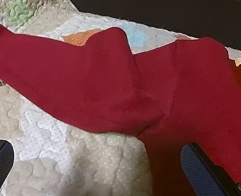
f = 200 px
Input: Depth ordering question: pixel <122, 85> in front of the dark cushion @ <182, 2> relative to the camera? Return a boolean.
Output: True
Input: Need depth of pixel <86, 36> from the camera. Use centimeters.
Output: ~34.8 centimeters.
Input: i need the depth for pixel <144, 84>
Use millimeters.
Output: ~268 millimeters.
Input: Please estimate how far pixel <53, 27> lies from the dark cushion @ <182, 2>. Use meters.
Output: ~0.272 meters.
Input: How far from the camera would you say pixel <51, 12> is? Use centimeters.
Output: ~41.3 centimeters.
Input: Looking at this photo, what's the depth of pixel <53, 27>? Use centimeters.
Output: ~36.7 centimeters.
